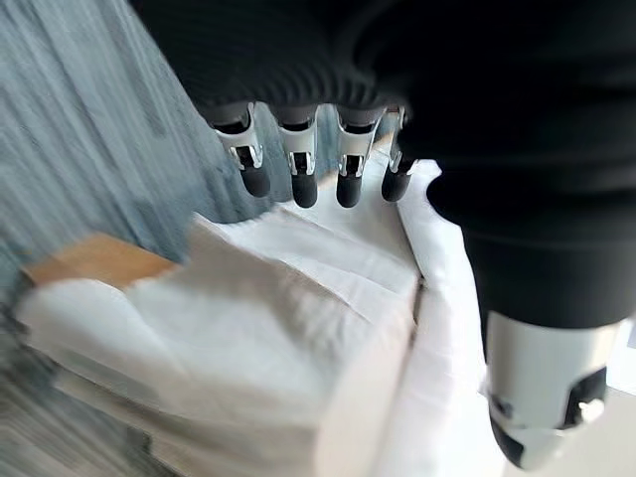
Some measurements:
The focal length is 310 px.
What's nearer the camera in this picture, pixel (13, 127) or pixel (410, 100)?
Answer:
That's pixel (410, 100).
Check whether the distance from the camera to pixel (108, 225) is below 270 millimetres.
Answer:
No
Ranking pixel (52, 458) and pixel (224, 259) by distance from the camera, which comes out farther?
Answer:
I think pixel (52, 458).
Give me the range from the camera to pixel (57, 218).
Answer:
Its depth is about 551 millimetres.
i need the depth for pixel (11, 264)
Answer:
It's roughly 511 millimetres from the lens.
Estimate the real-world distance between pixel (13, 127) and pixel (410, 100).
Answer:
About 661 millimetres, straight-line.
